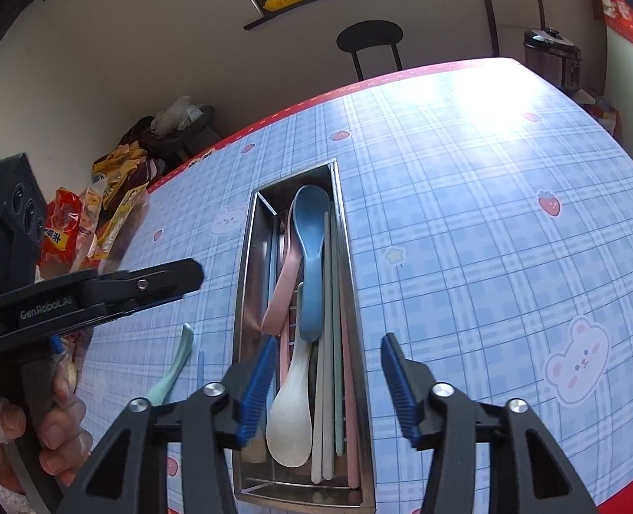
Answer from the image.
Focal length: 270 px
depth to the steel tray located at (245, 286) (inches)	8
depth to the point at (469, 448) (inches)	2
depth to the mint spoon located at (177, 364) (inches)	10
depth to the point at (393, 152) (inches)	11
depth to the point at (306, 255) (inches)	9
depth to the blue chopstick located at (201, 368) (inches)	9
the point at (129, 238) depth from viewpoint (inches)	19
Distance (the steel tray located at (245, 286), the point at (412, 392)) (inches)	7
